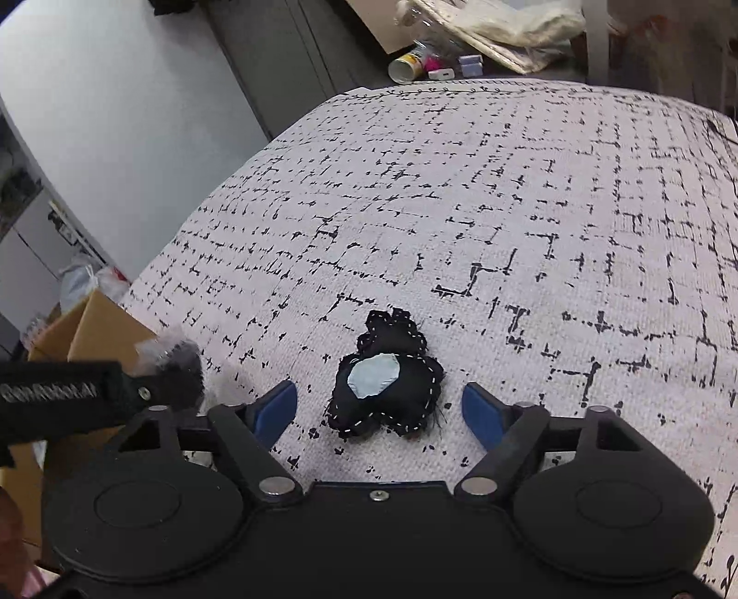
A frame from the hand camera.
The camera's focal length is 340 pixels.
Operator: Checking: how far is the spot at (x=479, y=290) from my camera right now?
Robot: roughly 19.0cm
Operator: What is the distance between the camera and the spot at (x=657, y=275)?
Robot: roughly 14.7cm
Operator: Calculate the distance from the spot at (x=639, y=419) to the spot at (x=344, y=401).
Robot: roughly 13.7cm
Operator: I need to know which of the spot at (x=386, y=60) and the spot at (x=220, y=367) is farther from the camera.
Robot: the spot at (x=386, y=60)
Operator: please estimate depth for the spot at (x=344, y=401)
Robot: roughly 15.8cm
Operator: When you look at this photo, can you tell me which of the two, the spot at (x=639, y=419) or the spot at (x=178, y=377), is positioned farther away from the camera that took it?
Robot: the spot at (x=178, y=377)
